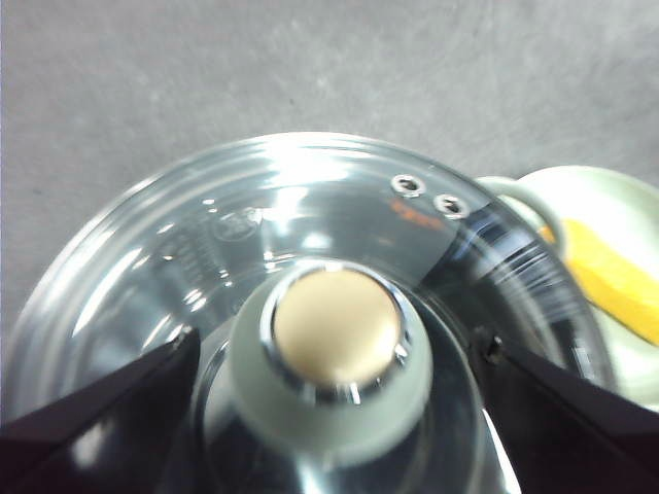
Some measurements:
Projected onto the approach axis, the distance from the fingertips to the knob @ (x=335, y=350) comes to 0.6 cm.
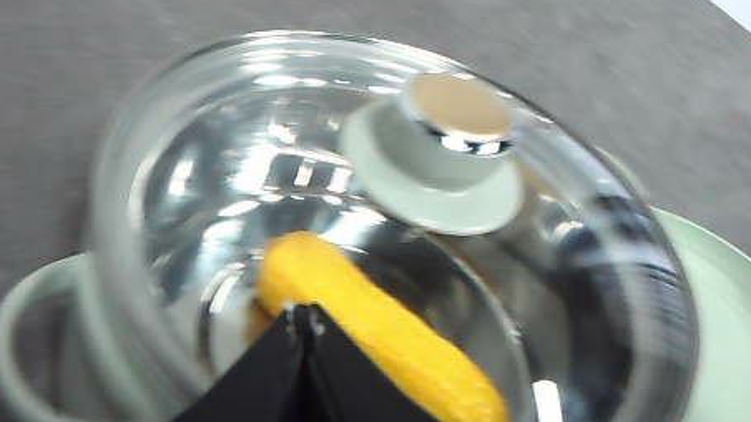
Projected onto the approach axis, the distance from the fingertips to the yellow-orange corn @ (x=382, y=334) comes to 16.2 cm.
